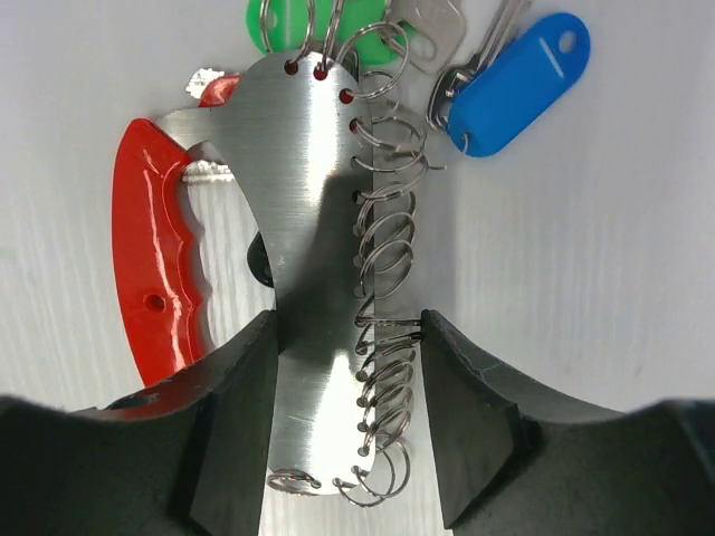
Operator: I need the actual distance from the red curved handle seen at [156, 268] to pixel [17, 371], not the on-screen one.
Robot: Around 7.2 cm
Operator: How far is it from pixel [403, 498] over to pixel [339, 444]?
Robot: Around 5.1 cm
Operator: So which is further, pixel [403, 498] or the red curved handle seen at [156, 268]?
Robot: Pixel [403, 498]
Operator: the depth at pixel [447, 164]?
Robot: Around 14.0 cm
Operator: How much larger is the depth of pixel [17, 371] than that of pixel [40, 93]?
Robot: Around 2.7 cm
